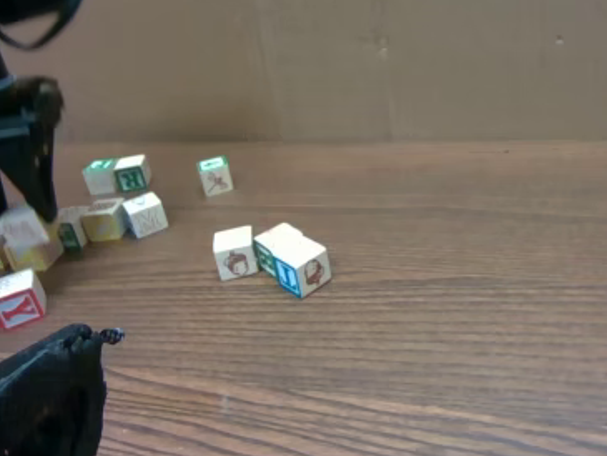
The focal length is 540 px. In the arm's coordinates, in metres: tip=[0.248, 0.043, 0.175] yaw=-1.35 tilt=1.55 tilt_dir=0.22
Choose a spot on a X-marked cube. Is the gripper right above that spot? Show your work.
X-marked cube: at (231, 242)
Going straight down, the gripper lands: below the image
Offset right in the image ≈ -0.141 m
Offset up in the image ≈ 0.291 m
Image right, in the arm's axes = (cos(yaw), sin(yaw)) = (cos(-1.35), sin(-1.35)) = (0.219, -0.976)
Image up, in the arm's axes = (-sin(yaw), cos(yaw)) = (0.976, 0.219)
Move = offset right × image right + offset up × image up = -0.141 × (0.219, -0.976) + 0.291 × (0.976, 0.219) = (0.253, 0.201) m
New position = tip + move = (0.248, 0.043) + (0.253, 0.201) = (0.501, 0.244) m
Distance to move = √(0.253² + 0.201²) = 0.323 m
Lined up (within 0.02 m)? 0.323 ≥ 0.02, so no
